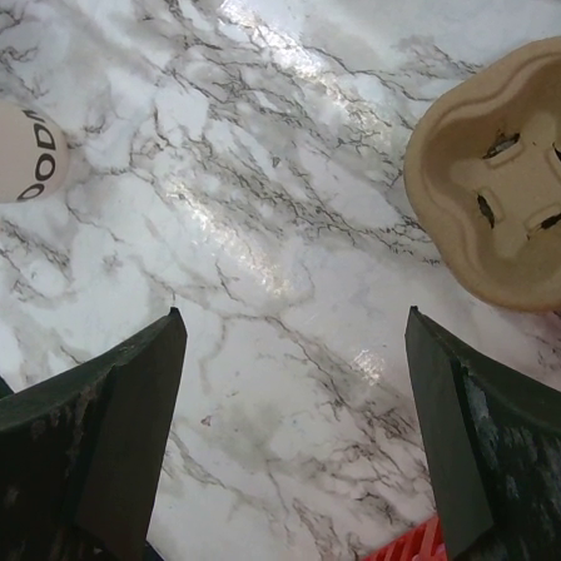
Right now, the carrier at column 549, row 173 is 0.17 meters from the gripper tips.
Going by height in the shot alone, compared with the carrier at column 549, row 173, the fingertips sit lower.
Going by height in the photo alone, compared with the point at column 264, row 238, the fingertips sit lower.
